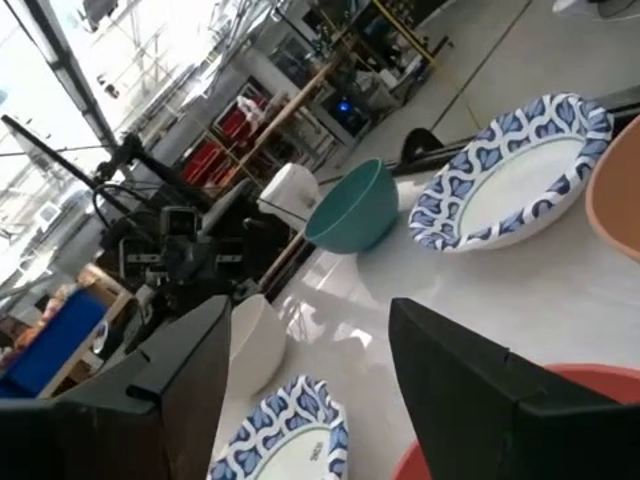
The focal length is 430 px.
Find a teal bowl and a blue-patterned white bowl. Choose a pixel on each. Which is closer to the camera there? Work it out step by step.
Teal bowl: pixel (354, 215), depth ≈ 55.4 cm
Blue-patterned white bowl: pixel (511, 182), depth ≈ 40.0 cm
Comparison: 40.0 < 55.4
Closer: blue-patterned white bowl
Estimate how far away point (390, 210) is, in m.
0.579
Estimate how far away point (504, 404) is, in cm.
6.0
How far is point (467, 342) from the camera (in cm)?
7.8
